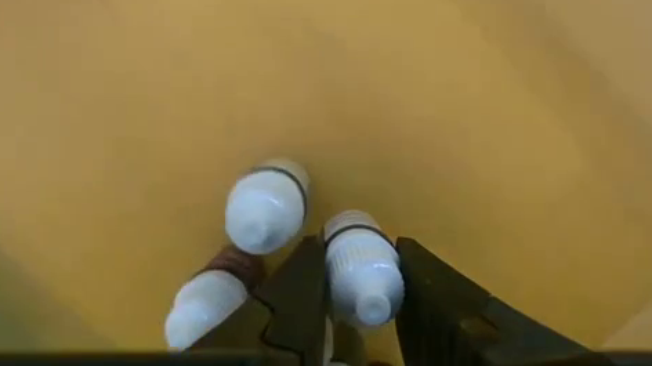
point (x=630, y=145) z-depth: 129 mm
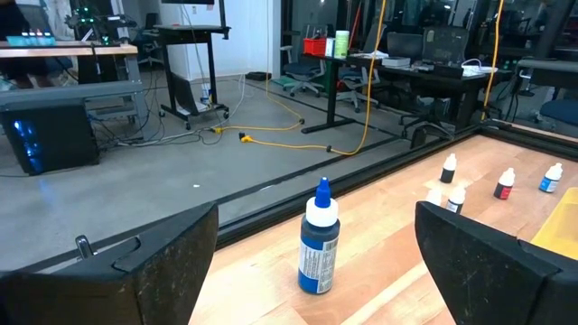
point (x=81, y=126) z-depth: 2098 mm
